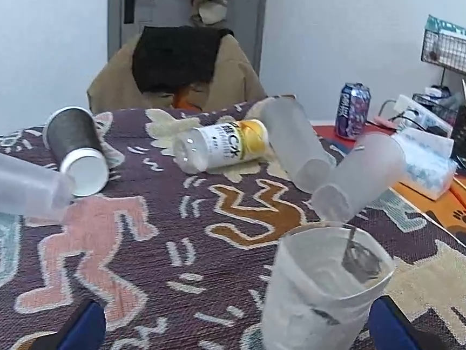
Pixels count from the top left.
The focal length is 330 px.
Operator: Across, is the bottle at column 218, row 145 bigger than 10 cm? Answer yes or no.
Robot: no
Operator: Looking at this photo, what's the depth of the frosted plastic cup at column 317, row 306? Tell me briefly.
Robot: Estimated at 16.7 cm.
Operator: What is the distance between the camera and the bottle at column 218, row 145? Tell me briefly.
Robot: About 44.9 cm from the camera.
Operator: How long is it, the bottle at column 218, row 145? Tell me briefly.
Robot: It's 14.0 cm long.
